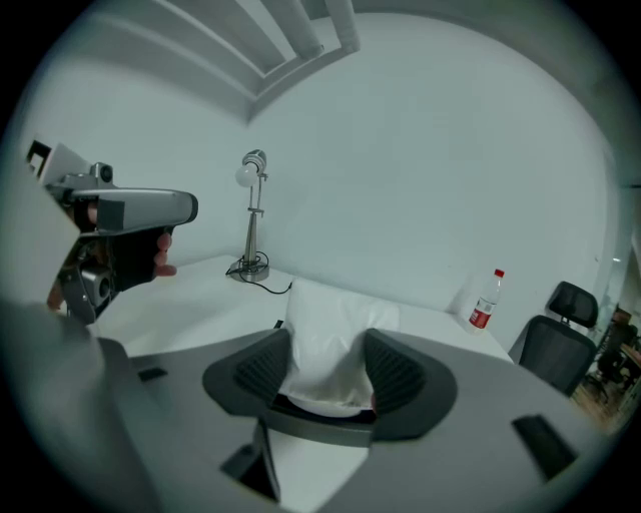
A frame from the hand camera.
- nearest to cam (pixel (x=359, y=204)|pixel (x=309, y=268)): pixel (x=359, y=204)
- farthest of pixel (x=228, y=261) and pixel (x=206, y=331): pixel (x=228, y=261)
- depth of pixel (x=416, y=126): 39 cm
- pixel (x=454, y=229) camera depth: 42 cm
